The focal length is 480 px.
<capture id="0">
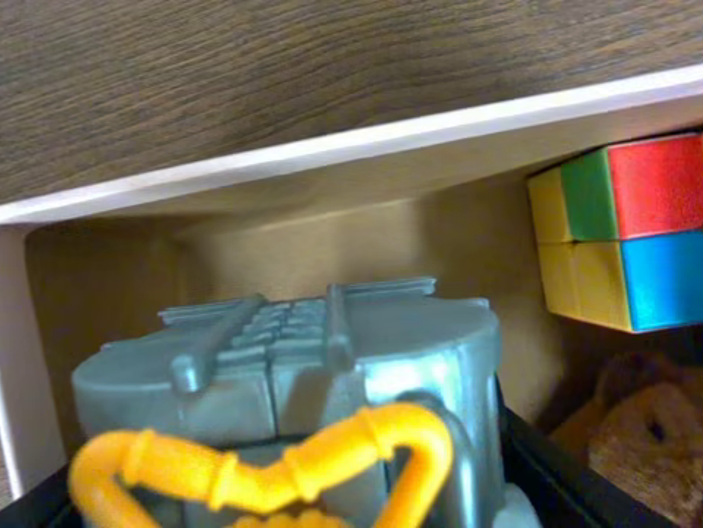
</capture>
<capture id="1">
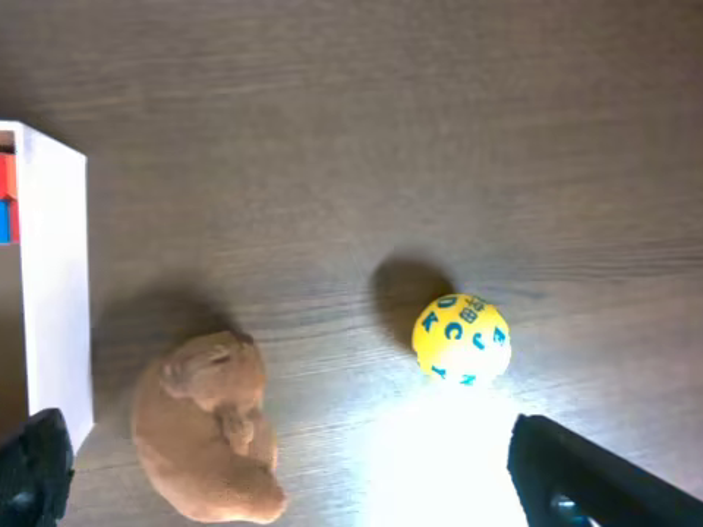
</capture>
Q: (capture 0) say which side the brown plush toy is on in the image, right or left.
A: Right
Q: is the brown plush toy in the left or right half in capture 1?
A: Left
